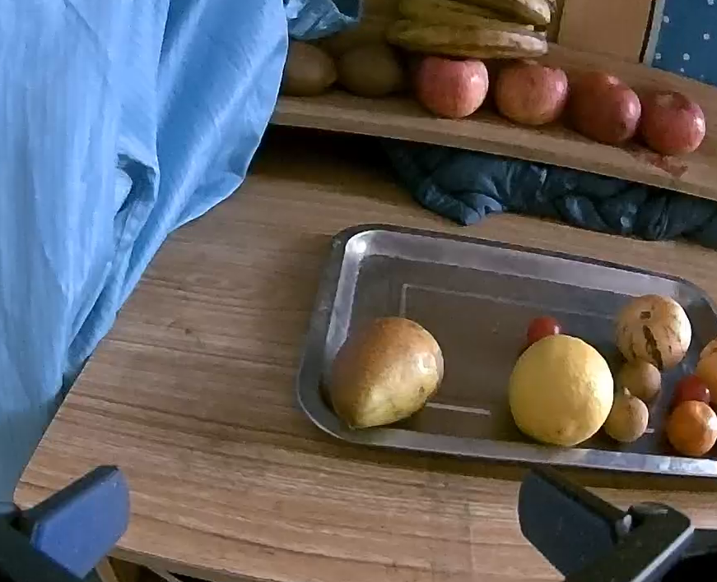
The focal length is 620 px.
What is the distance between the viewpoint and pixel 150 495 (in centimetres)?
26.4

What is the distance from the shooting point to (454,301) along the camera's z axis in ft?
1.347

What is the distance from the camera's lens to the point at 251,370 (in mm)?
338

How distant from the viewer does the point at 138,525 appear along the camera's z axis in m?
0.250

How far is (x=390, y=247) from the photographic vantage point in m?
0.444

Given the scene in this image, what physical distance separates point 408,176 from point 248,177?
14.1 centimetres

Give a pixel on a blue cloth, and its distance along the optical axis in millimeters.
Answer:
(72, 66), 270 millimeters

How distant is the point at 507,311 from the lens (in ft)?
1.339

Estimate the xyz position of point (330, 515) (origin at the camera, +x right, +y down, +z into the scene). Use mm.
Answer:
(-12, 104, 268)

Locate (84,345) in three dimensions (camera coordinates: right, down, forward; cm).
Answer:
(-15.9, 3.1, 32.9)

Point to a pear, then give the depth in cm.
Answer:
(384, 371), 28.8 cm

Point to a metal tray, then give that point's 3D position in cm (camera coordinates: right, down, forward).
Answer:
[384, 256], at (1.8, -2.5, 44.1)

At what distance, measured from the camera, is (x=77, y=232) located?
29.8 cm

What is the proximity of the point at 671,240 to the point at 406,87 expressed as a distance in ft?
0.941

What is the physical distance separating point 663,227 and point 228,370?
16.08 inches

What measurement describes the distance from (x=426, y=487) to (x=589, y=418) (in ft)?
0.293

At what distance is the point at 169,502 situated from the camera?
263 mm

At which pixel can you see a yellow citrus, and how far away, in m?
(561, 390), 0.288 m

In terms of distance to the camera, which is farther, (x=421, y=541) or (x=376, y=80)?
(x=376, y=80)

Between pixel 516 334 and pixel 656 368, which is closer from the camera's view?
pixel 656 368

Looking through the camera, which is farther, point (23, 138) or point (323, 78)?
point (323, 78)
